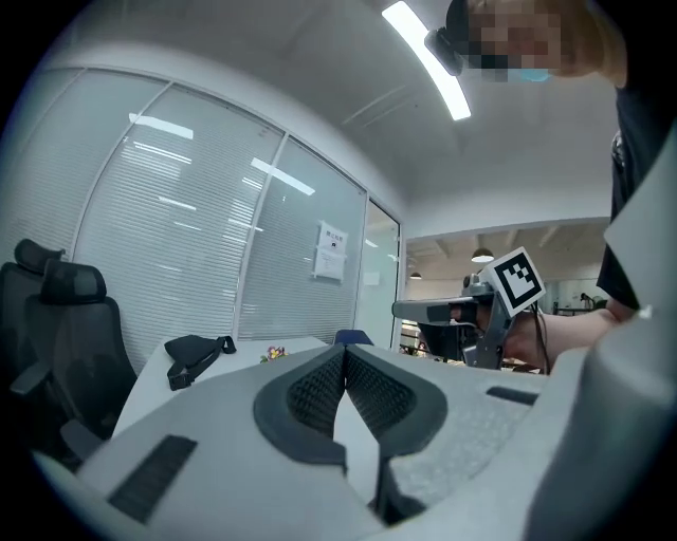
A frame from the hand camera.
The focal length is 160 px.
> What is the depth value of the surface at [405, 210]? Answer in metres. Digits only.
2.51
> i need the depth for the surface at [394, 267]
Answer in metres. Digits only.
2.23
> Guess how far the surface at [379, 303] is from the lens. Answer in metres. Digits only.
1.93
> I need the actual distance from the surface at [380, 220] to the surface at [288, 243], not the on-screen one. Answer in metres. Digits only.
1.37
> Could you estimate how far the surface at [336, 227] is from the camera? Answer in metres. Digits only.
1.44
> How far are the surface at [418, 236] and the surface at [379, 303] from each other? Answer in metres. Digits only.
1.25
